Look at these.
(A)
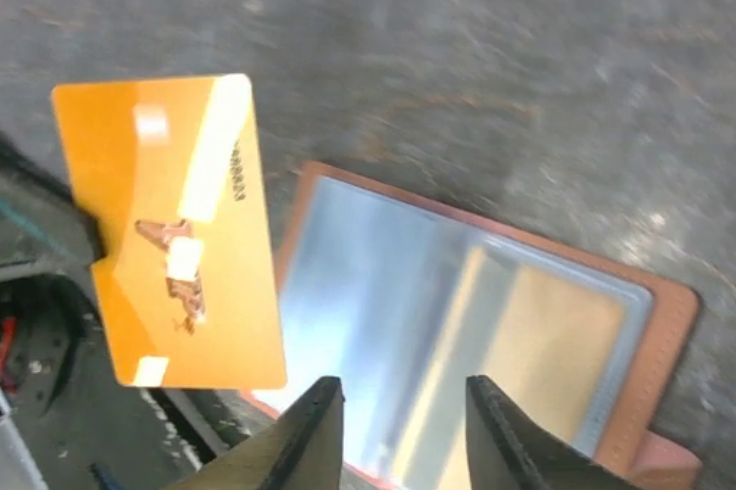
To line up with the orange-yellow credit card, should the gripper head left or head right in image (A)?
left
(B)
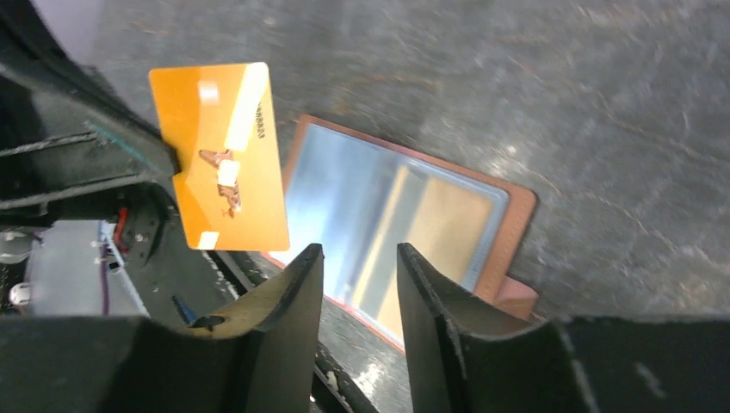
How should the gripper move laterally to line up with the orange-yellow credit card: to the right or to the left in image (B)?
left
